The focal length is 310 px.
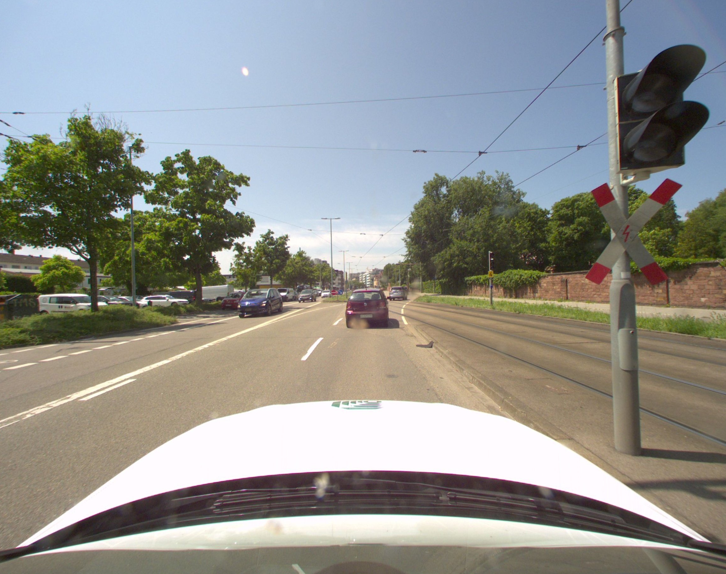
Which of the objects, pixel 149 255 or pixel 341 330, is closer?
pixel 341 330

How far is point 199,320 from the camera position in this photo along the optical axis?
17868 millimetres

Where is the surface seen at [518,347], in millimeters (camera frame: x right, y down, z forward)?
(3470, 1326, 7026)

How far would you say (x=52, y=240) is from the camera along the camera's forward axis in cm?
1186

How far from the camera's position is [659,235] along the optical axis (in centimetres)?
5635

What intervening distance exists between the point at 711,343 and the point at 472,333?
501cm

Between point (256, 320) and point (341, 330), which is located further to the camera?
point (256, 320)

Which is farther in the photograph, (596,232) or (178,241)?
(596,232)

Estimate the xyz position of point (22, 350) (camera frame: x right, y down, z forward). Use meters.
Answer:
(-10.19, 1.88, 8.82)

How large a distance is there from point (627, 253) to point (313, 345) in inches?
2802

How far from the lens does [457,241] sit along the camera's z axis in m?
40.1

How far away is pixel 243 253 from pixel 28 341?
25674 millimetres

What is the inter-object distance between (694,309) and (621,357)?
38.3 feet

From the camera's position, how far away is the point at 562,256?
227ft

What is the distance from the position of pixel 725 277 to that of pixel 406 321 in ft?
41.4

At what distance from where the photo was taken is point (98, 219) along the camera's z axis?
42.7 ft

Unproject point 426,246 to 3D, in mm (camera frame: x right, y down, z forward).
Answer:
(9859, -6315, 48469)

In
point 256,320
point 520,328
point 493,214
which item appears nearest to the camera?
point 520,328

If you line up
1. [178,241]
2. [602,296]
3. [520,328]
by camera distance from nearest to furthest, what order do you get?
[520,328]
[602,296]
[178,241]

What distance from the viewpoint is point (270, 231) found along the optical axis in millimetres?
44563

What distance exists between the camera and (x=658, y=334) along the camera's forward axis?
8.41 m

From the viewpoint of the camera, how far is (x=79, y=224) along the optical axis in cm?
1286

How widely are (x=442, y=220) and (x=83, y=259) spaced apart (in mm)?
43361
